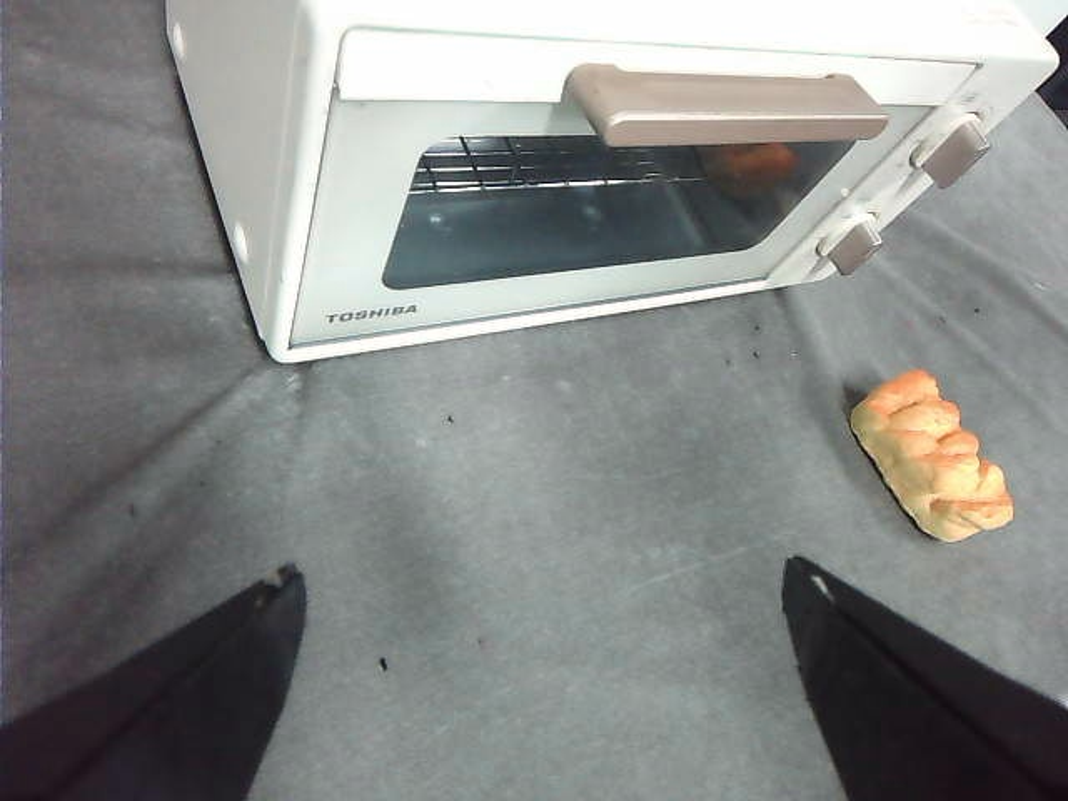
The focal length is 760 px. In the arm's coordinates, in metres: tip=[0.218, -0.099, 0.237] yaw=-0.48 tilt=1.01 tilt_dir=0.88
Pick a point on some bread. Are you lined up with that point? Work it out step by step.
Bread: pixel (930, 453)
Where the gripper would land if lowered straight down: (371, 792)
Offset right in the picture ≈ 0.291 m
Offset up in the picture ≈ 0.184 m
Picture right, in the arm's axes = (cos(yaw), sin(yaw)) = (cos(-0.48), sin(-0.48)) = (0.887, -0.462)
Picture up, in the arm's axes = (-sin(yaw), cos(yaw)) = (0.462, 0.887)
Move = offset right × picture right + offset up × picture up = 0.291 × (0.887, -0.462) + 0.184 × (0.462, 0.887) = (0.343, 0.029) m
New position = tip + move = (0.218, -0.099) + (0.343, 0.029) = (0.561, -0.070) m
Distance to move = √(0.343² + 0.029²) = 0.344 m
Lined up (within 0.02 m)? 0.344 ≥ 0.02, so no
